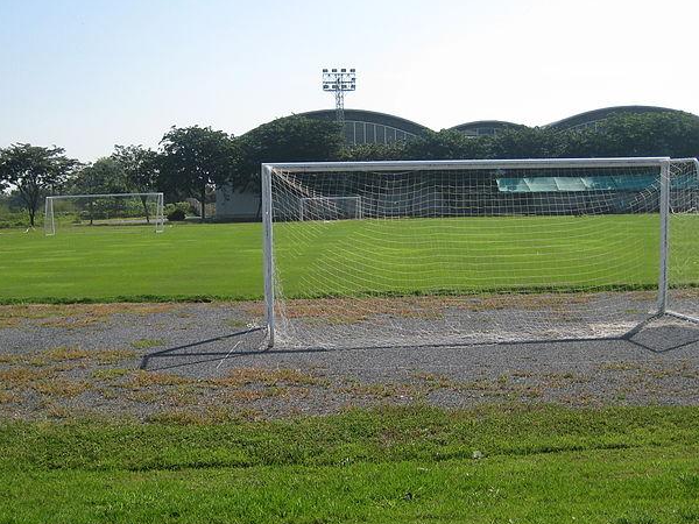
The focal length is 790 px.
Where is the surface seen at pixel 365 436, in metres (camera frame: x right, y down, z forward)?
(0.14, 1.53, 6.93)

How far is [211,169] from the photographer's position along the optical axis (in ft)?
247

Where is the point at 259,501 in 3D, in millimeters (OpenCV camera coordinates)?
(-620, 1643, 5407)

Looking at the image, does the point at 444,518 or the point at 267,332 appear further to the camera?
the point at 267,332

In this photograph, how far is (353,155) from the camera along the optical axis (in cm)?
7511

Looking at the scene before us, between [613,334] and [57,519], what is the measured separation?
881cm

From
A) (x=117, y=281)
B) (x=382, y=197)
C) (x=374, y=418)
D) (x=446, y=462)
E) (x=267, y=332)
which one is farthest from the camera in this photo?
(x=382, y=197)

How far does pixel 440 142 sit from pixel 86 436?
68.9m

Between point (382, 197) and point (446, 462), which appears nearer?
point (446, 462)

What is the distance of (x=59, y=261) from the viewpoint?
1104 inches

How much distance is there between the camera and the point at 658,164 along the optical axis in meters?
13.5

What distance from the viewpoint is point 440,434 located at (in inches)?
273

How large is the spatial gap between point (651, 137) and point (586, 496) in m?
70.8

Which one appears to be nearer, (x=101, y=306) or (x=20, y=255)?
(x=101, y=306)

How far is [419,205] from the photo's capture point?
36797mm

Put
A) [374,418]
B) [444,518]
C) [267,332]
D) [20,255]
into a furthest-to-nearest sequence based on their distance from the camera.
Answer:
[20,255]
[267,332]
[374,418]
[444,518]

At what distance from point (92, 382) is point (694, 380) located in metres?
6.81

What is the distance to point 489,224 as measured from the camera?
120 ft

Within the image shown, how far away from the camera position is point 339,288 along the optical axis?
18.3 m

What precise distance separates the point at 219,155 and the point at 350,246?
4755 centimetres

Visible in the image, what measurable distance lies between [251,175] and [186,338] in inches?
2494

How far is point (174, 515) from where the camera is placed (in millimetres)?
5208

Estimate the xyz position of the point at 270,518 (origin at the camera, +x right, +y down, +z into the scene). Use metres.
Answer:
(-0.51, 1.66, 5.11)
